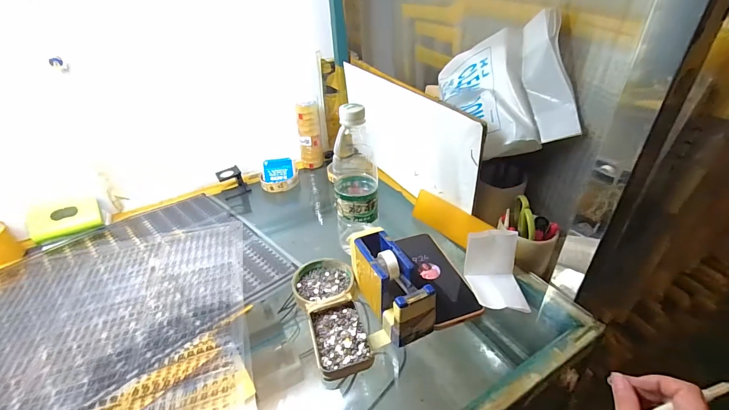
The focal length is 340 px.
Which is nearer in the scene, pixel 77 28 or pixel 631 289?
pixel 631 289

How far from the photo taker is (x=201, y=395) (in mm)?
346

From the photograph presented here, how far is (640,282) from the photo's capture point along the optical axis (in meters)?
0.46

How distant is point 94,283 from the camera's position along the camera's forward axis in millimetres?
502

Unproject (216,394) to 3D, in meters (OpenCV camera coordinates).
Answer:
(-0.152, 0.193, 0.347)

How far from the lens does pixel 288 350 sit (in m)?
0.53

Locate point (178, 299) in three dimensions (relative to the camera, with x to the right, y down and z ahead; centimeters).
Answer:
(-25.3, 12.9, 46.0)

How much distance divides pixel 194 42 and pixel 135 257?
591 millimetres

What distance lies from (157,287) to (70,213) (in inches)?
10.50

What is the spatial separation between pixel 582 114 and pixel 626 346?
1.942ft

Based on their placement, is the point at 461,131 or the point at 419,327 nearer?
the point at 419,327

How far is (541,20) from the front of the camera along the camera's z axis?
0.44 meters

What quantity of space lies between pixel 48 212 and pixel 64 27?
356mm

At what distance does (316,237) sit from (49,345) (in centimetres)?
53.2

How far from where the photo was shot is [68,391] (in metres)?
0.36

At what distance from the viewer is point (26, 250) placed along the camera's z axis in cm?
59.0

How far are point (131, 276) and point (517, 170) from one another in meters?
0.63

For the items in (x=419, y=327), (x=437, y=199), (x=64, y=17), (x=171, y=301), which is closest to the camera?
(x=419, y=327)

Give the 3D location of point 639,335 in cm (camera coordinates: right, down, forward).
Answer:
(59.4, 28.1, 73.3)

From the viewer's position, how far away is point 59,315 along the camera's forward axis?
0.45 m

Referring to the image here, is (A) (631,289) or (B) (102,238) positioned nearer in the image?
(A) (631,289)

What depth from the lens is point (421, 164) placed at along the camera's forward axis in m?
0.62

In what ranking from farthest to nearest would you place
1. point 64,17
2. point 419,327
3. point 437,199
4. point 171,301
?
point 64,17 → point 437,199 → point 171,301 → point 419,327
